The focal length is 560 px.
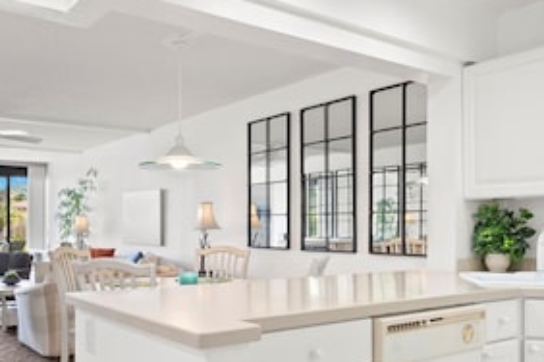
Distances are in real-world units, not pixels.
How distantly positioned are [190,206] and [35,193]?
5.31 m

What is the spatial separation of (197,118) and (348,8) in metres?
4.10

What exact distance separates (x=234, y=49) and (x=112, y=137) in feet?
14.8

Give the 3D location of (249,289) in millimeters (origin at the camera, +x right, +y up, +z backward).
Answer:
(-99, -460, -2319)

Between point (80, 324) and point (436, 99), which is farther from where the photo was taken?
point (436, 99)

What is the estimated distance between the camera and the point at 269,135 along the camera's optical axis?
571cm

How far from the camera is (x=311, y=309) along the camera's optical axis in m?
1.75

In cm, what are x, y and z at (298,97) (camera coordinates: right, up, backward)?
(22, 77, -541)

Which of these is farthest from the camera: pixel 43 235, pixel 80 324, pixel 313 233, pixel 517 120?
pixel 43 235

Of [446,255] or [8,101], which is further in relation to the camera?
[8,101]

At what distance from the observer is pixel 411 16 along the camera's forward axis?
3198mm

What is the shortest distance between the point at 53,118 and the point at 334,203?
4.02m

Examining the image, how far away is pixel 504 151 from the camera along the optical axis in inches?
127

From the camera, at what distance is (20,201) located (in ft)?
34.8

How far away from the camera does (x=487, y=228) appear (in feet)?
11.2

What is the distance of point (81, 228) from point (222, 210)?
3402 millimetres

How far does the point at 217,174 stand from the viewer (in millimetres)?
6368

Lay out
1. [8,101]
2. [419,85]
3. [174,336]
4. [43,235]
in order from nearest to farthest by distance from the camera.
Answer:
[174,336] < [419,85] < [8,101] < [43,235]

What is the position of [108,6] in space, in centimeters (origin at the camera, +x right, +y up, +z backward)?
(-71, 74, -244)

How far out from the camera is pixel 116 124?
24.2 feet

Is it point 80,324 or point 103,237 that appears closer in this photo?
point 80,324

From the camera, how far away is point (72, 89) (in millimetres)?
5642

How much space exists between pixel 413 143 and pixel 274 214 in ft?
5.50
